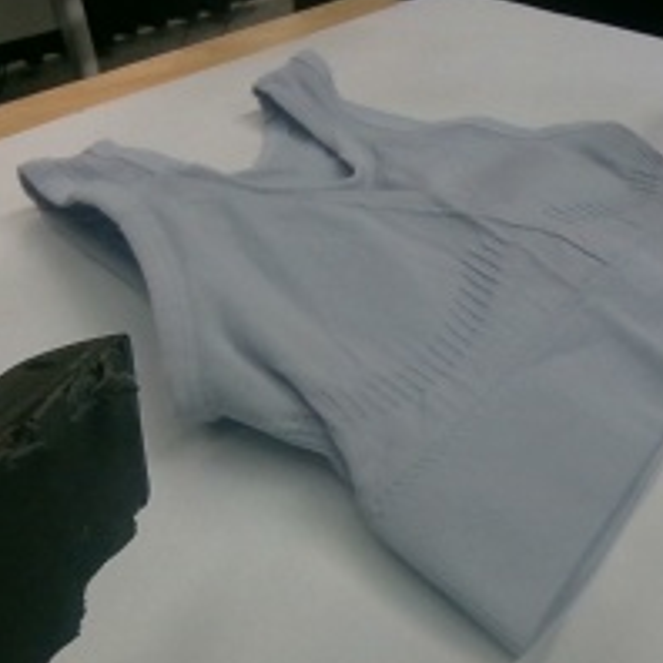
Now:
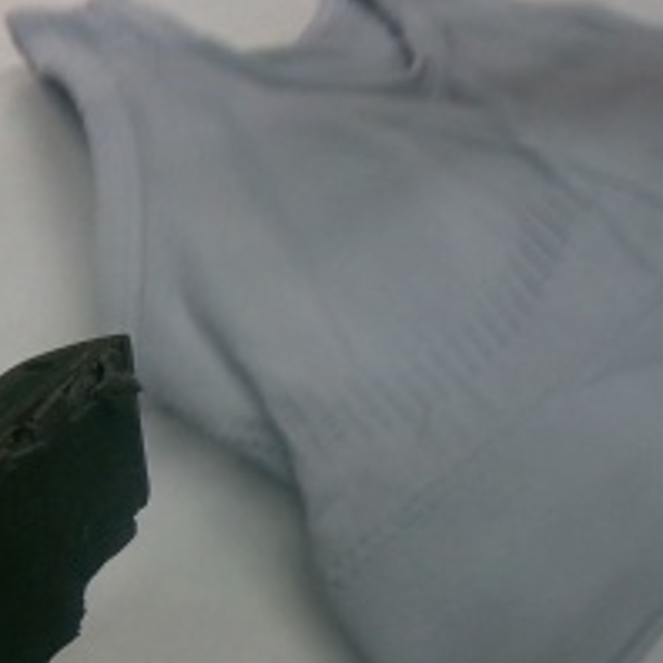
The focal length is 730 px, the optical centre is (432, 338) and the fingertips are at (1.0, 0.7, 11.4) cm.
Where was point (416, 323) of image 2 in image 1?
[402, 336]
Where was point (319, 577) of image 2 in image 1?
[366, 514]
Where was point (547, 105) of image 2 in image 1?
[463, 186]
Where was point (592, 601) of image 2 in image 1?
[566, 507]
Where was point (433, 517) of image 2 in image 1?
[441, 465]
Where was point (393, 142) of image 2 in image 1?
[356, 219]
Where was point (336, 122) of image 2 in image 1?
[309, 210]
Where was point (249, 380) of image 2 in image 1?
[290, 384]
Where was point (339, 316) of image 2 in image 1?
[345, 337]
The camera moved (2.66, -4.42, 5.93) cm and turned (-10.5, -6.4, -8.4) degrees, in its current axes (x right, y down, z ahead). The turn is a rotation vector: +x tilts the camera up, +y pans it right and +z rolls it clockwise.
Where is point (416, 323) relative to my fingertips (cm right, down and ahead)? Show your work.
Match in image 1: (402, 336)
Lens distortion: small
Without the rotation = (402, 336) rotated by (10.5, 6.4, 8.4) degrees = (494, 202)
Shift in y = 202 − 323 = -121 px
Pixels from centre = 202 − 338 = -136 px
Depth = (focal length × move down − pixels from centre × move ahead) ÷ shift = (730 × (-4.42) − (-136) × 5.93) ÷ (-121) = (-3226.6 − (-806.48)) ÷ (-121) = -2420.12 ÷ (-121) = 20.0 cm
Right of the camera = (x − centre x) × depth ÷ focal length = (416 − 432) × 20.0 ÷ 730 = -0.4 cm
Down from the camera = (y − centre y) × depth ÷ focal length = (323 − 338) × 20.0 ÷ 730 = -0.4 cm
From the fingertips = (right, down, depth) − fingertips = (-0.4, -0.4, 20.0) − (1.0, 0.7, 11.4) = (-1.4, -1.1, 8.6) cm
If I closed now, would that point be between the fingertips? no
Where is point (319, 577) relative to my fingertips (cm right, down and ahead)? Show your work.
Match in image 1: (366, 514)
Lens distortion: small
Without the rotation = (366, 514) rotated by (10.5, 6.4, 8.4) degrees = (434, 372)
Shift in y = 372 − 577 = -205 px
Pixels from centre = 372 − 338 = 34 px
Depth = (focal length × move down − pixels from centre × move ahead) ÷ shift = (730 × (-4.42) − 34 × 5.93) ÷ (-205) = (-3226.6 − 201.62) ÷ (-205) = -3428.22 ÷ (-205) = 16.7 cm
Right of the camera = (x − centre x) × depth ÷ focal length = (319 − 432) × 16.7 ÷ 730 = -2.6 cm
Down from the camera = (y − centre y) × depth ÷ focal length = (577 − 338) × 16.7 ÷ 730 = 5.5 cm
From the fingertips = (right, down, depth) − fingertips = (-2.6, 5.5, 16.7) − (1.0, 0.7, 11.4) = (-3.6, 4.8, 5.3) cm
If I closed now, would that point be between the fingertips? no
